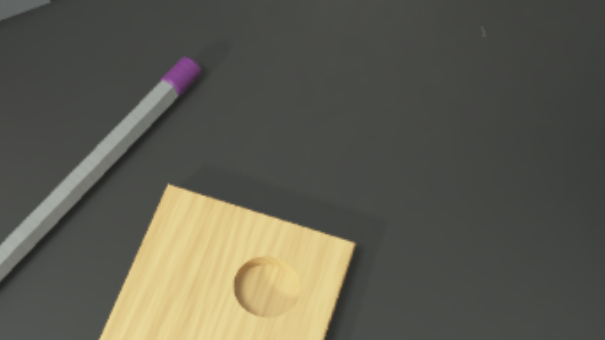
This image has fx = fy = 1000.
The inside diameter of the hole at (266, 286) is 2.1 centimetres.
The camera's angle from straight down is 31°.
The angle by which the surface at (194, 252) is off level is 0°.
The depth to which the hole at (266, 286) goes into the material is 0.7 centimetres.
